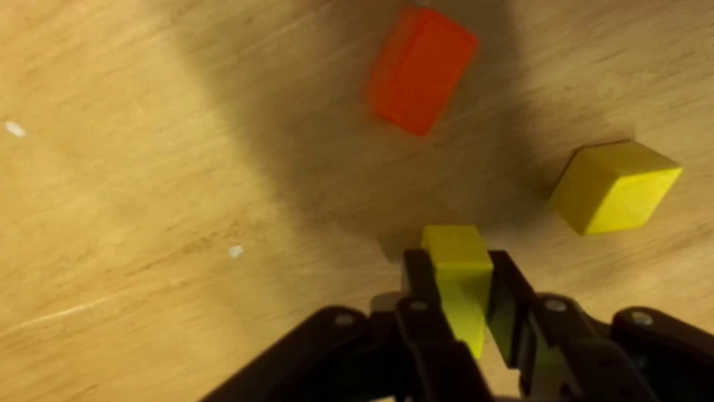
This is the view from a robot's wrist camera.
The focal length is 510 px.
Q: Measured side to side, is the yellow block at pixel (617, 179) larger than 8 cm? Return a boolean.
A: false
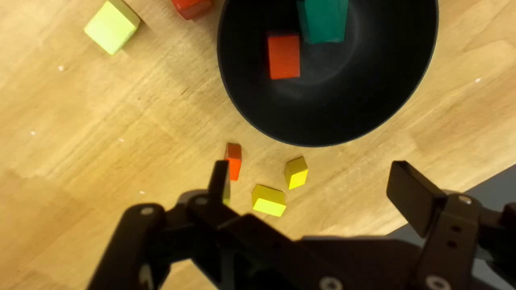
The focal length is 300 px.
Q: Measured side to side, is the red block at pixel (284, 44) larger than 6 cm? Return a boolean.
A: false
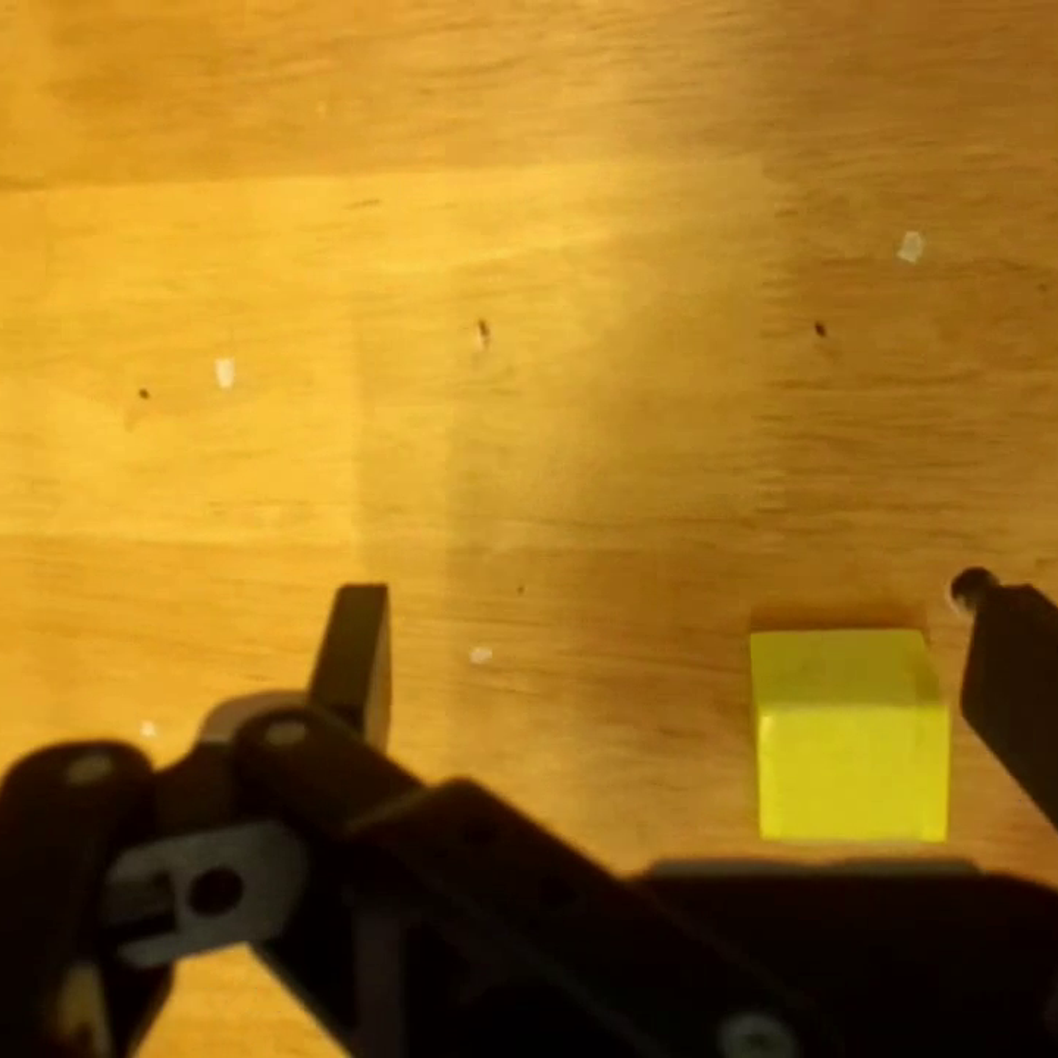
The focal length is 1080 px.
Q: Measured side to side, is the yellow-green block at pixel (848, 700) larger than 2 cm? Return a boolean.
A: true
